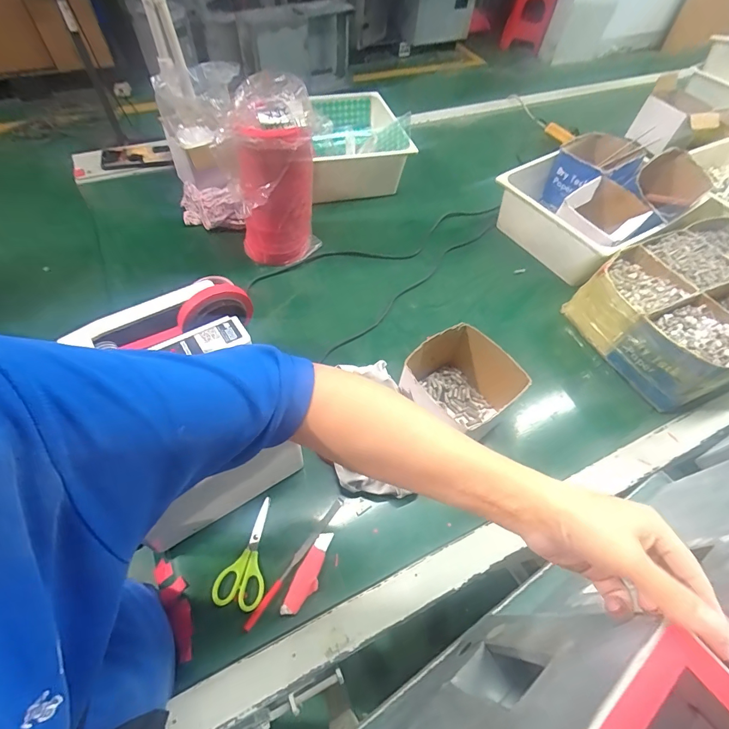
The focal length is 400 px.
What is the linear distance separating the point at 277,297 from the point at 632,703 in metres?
0.679

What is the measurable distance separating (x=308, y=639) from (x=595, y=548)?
1.204ft

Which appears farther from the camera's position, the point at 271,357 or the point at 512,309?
the point at 512,309

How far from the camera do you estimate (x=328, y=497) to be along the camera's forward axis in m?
0.544

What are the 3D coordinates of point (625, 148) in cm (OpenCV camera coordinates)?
(59.0, -48.8, 89.7)

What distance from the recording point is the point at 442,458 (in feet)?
0.869

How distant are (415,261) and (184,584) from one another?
0.682m

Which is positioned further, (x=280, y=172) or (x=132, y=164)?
(x=132, y=164)

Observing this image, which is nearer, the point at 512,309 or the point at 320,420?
the point at 320,420

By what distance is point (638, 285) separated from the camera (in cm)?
71.5

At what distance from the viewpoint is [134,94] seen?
2.091 m

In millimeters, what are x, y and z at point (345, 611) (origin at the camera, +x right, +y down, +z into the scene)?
(-23, 295, 476)

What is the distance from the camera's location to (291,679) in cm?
43.3

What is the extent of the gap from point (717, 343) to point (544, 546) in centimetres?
59.5

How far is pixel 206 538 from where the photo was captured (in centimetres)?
50.9

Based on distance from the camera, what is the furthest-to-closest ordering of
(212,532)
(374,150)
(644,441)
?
1. (374,150)
2. (644,441)
3. (212,532)

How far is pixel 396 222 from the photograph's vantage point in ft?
2.967

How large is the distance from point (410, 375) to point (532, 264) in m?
0.503

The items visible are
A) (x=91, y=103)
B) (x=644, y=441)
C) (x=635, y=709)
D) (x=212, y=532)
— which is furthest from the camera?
(x=91, y=103)

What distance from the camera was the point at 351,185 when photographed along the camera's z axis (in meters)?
0.852

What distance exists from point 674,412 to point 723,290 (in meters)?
0.265

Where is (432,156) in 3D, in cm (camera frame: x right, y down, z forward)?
(22.0, -67.0, 128.1)

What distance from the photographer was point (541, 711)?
0.784ft
